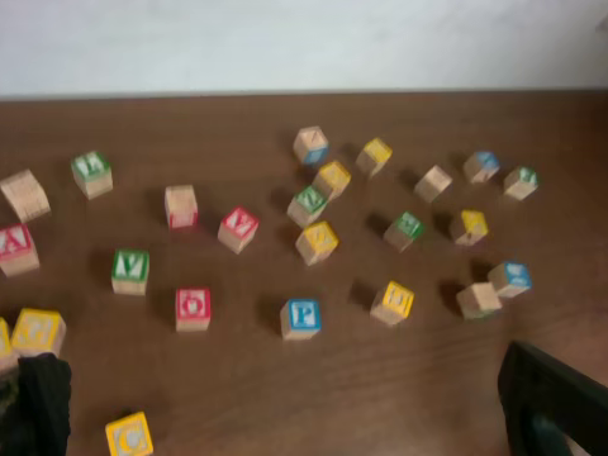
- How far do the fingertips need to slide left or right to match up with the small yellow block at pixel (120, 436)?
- With respect to the gripper tips, the lateral displacement of the small yellow block at pixel (120, 436) is 117 mm to the left.
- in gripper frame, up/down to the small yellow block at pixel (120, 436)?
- The up/down move of the end effector in its own frame that lines it up with the small yellow block at pixel (120, 436) is 212 mm down.
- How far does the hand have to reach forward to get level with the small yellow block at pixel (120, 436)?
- The small yellow block at pixel (120, 436) lies ahead of the gripper tips, along the gripper axis, by 143 mm.
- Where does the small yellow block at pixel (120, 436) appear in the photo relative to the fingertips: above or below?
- In the photo, the small yellow block at pixel (120, 436) is below the fingertips.
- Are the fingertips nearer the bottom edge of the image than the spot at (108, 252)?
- Yes.
